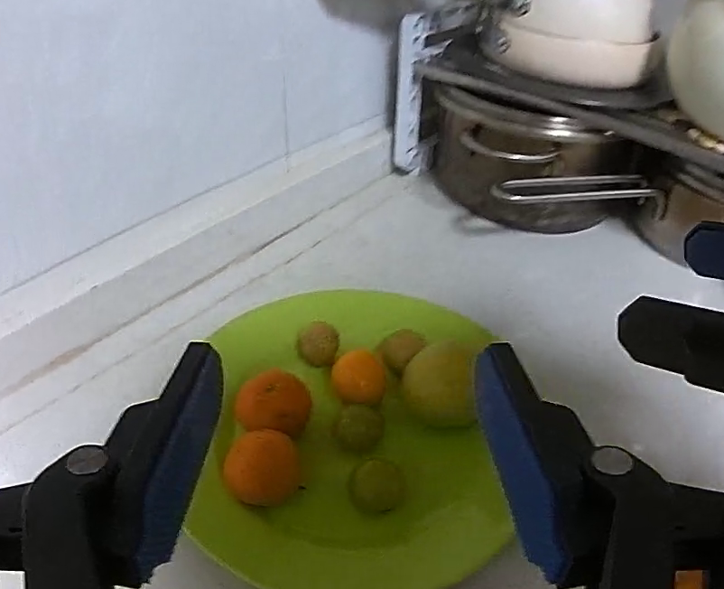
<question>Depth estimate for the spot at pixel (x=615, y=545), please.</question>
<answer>The camera is 6.3 cm from the spot at pixel (x=615, y=545).</answer>
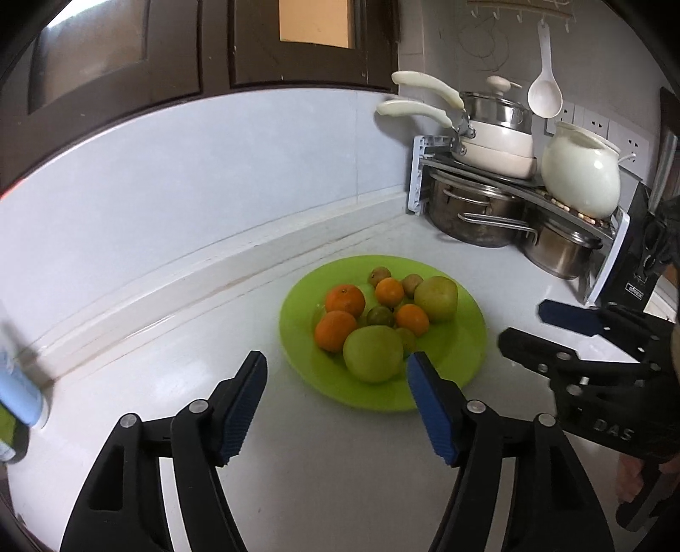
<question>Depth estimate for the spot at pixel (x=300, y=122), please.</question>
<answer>The camera is 29.4 cm from the spot at pixel (x=300, y=122).</answer>
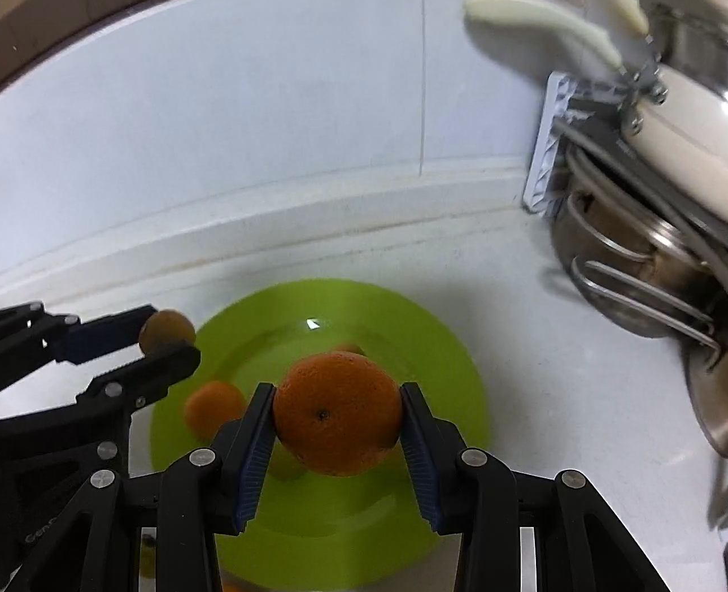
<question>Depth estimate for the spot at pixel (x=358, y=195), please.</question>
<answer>The camera is 31.0 cm from the spot at pixel (x=358, y=195).</answer>
